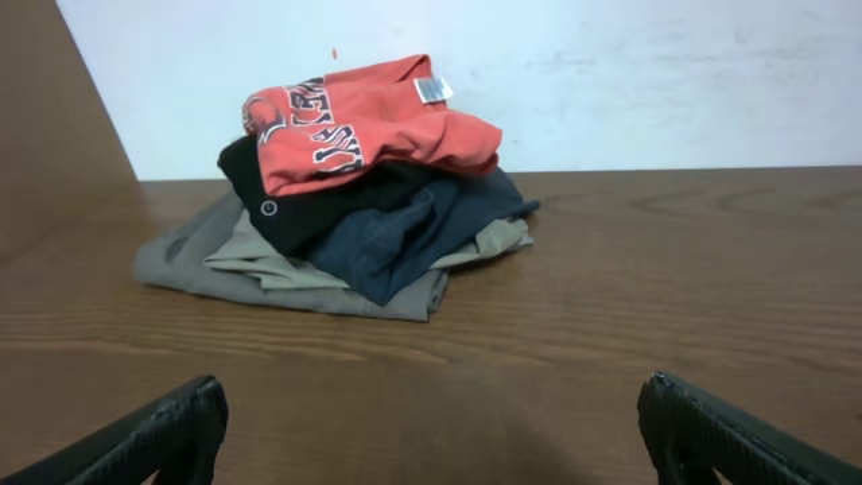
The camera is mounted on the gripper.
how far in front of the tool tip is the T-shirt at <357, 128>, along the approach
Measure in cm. 31.4cm in the pointing direction.
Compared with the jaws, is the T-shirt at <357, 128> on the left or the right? Hmm, left.
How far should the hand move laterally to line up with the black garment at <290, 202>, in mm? Probably 117mm to the left.
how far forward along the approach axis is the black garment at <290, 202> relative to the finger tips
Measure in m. Still 0.263m.
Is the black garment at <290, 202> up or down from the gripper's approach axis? The gripper should go down.
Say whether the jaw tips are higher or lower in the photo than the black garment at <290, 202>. The jaw tips are lower in the photo.
